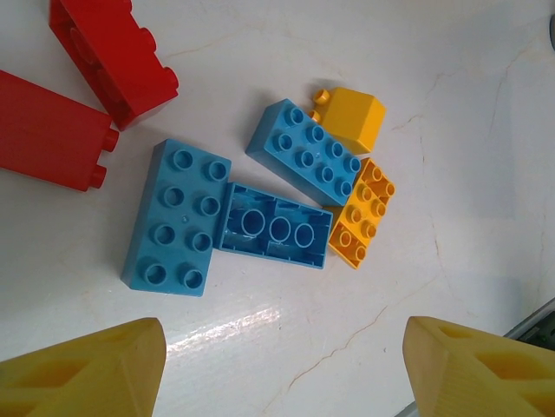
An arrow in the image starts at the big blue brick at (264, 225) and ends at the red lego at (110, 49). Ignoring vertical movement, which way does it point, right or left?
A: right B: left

B

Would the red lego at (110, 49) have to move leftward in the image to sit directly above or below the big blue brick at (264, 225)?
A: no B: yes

A

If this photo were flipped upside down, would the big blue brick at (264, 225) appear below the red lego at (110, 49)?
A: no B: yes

A

